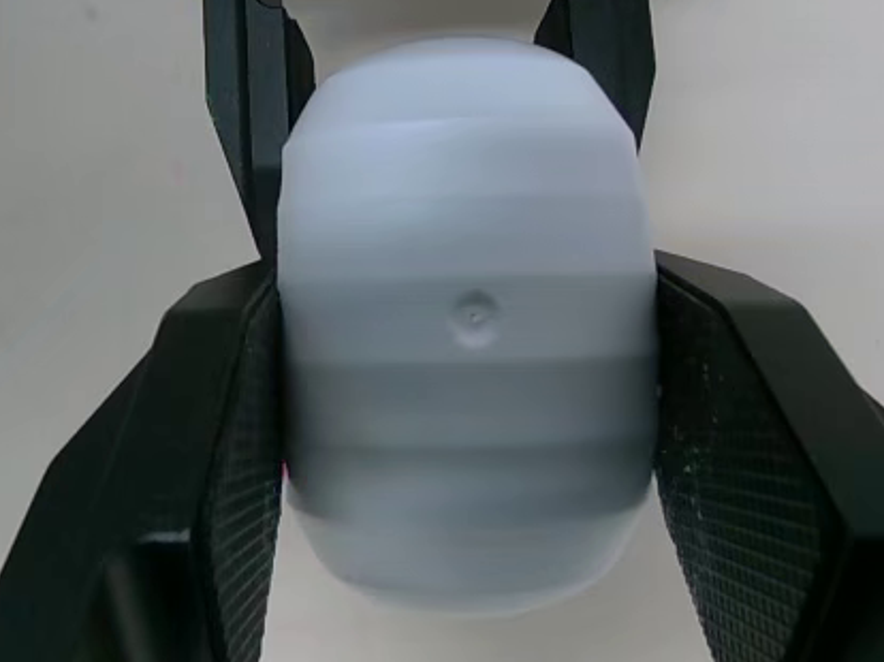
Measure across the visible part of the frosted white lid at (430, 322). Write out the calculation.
Real span ≈ 3.9 cm
Edges: (285, 322), (654, 322)
Apparent span = 654 - 285 = 369 px
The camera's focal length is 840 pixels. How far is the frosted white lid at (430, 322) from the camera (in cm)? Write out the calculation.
Distance from the camera = focal length × real span / apparent span = 840 × 3.9 / 369 = 8.9 cm
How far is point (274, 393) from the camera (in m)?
0.09
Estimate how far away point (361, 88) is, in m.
0.09
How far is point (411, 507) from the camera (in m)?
0.09
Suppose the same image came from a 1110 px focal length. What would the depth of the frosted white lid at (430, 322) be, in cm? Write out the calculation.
Distance from the camera = focal length × real span / apparent span = 1110 × 3.9 / 369 = 11.7 cm
